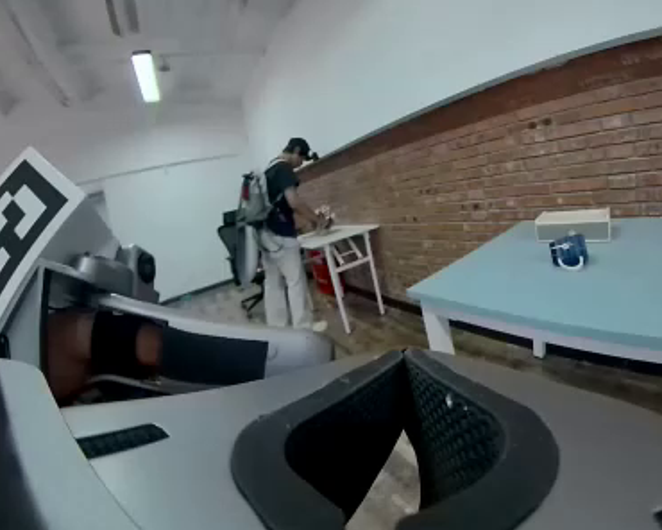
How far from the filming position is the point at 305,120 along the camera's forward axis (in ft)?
7.798

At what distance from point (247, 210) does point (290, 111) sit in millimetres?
1355

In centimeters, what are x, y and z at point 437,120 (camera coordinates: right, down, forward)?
(56.1, -79.1, 126.4)

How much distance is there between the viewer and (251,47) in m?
2.790

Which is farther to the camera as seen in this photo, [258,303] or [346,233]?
[258,303]

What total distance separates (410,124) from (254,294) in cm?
267.6

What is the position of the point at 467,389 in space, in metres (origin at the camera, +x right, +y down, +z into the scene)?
(0.040, 0.041, 0.075)

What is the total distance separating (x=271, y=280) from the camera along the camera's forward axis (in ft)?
7.040

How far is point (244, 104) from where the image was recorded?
13.576ft

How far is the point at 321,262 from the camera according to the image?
2.849 m

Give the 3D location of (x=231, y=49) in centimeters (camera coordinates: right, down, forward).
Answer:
(-139.0, -255.9, 275.6)

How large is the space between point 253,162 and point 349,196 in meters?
2.719

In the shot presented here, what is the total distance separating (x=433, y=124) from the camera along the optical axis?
4.260ft

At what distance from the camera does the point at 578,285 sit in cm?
43.2

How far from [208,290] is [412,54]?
14.025ft

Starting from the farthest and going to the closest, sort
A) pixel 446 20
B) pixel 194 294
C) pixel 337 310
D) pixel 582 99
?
pixel 194 294 → pixel 337 310 → pixel 446 20 → pixel 582 99

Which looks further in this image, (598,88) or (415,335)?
(415,335)

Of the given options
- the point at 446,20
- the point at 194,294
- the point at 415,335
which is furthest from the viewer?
the point at 194,294

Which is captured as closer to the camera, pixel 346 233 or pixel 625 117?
pixel 625 117

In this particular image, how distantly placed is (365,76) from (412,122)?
1.492 ft

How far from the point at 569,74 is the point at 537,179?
476mm

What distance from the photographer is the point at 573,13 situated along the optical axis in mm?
422

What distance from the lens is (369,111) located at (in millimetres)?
1559
